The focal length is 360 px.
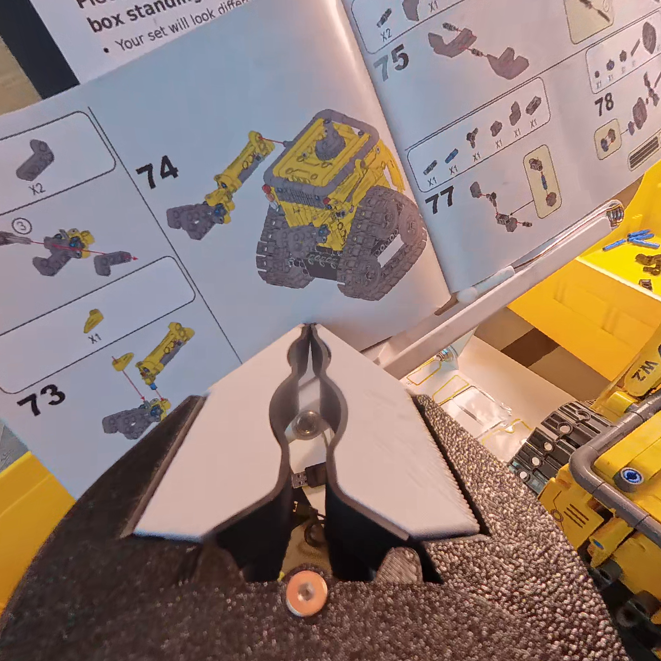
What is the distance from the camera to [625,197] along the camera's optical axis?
0.737ft

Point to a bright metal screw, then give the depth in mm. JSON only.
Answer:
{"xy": [306, 593], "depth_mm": 48}

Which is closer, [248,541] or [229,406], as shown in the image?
[248,541]

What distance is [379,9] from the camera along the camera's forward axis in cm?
15.1

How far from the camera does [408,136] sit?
6.32 inches

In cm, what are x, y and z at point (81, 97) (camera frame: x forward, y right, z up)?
(11.5, -7.7, 7.1)

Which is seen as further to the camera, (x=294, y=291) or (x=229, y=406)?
(x=294, y=291)

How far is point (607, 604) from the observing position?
0.561ft

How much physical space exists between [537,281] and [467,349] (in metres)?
0.191

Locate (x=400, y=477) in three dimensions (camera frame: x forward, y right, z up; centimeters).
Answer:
(7.2, 1.4, -3.1)

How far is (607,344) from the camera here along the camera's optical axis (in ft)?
0.940

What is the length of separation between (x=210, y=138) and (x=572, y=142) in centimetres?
17.1

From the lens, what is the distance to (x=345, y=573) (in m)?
0.237

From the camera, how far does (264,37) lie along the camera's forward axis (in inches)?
5.13

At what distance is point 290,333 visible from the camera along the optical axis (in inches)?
4.92

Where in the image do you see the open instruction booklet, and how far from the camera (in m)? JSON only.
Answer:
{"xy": [259, 102], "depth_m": 0.132}

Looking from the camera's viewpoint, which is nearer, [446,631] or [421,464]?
[446,631]

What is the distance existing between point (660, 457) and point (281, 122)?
0.650 feet

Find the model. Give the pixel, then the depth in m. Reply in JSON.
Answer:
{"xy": [652, 494], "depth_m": 0.145}

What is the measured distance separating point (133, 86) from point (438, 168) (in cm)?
11.9
